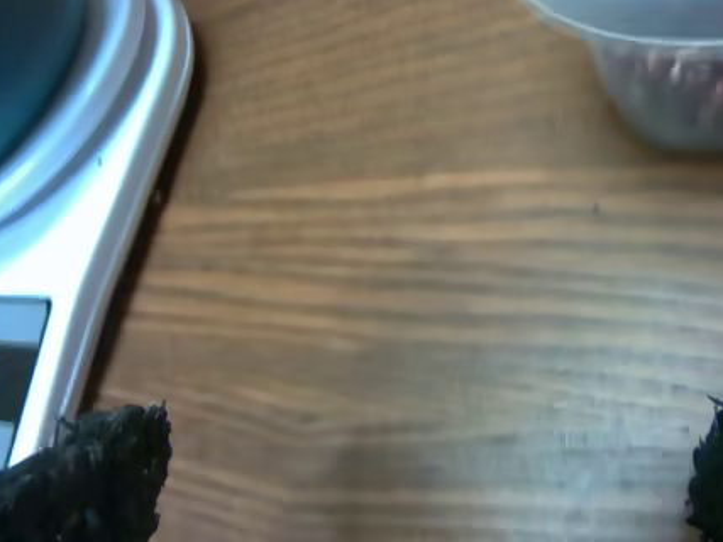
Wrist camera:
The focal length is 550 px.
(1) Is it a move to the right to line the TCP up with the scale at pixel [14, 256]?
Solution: No
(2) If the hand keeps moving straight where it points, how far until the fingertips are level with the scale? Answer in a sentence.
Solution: Along the gripper's pointing direction, the scale lies ahead of the fingertips by 9.8 centimetres.
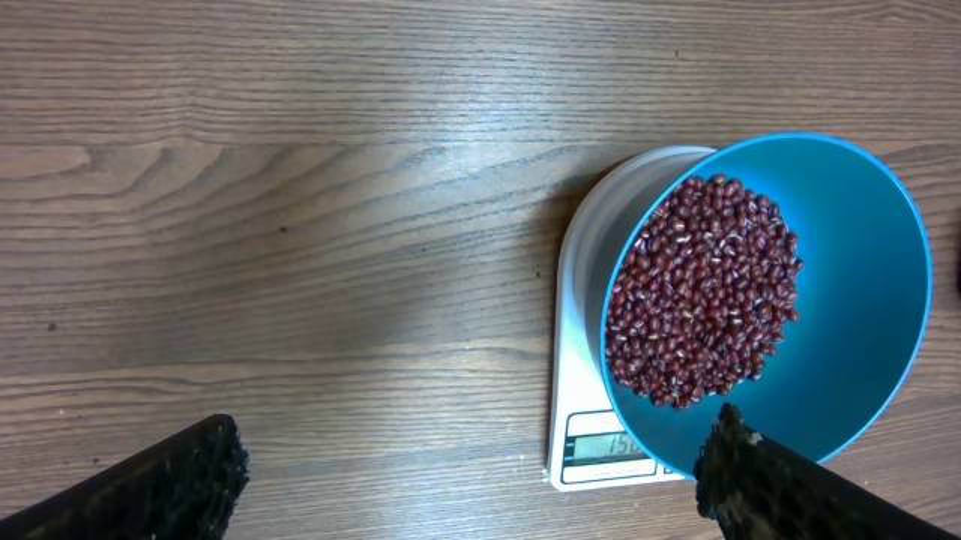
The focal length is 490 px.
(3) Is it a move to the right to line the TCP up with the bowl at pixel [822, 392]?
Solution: Yes
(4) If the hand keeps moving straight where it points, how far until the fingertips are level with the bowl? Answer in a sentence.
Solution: Along the gripper's pointing direction, the bowl lies ahead of the fingertips by 13.7 centimetres.
